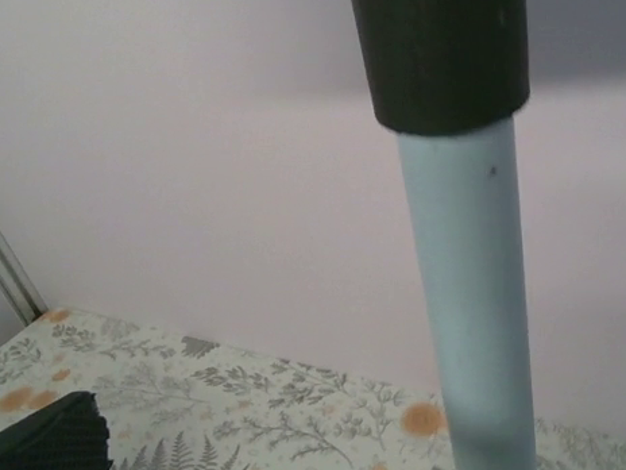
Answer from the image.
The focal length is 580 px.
Estimate the distance that separates the surface at (42, 128) and the surface at (188, 388). I need it in centimeters. Round it. Digits only. 33
Estimate the distance that separates the surface at (320, 418) and the surface at (108, 74). I need it in centimeters. Round it. Digits only. 38
Estimate the distance that separates the surface at (78, 107) and the surface at (73, 288). I need it in centimeters. Round it. Digits only. 33
which is nearer, the surface at (73, 288) or the surface at (108, 74) surface at (108, 74)
